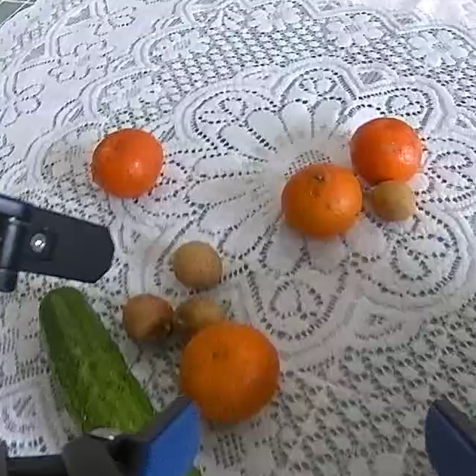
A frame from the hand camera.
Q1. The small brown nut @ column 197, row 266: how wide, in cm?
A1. 2.6 cm

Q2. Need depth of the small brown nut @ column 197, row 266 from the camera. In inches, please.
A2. 11.6 in

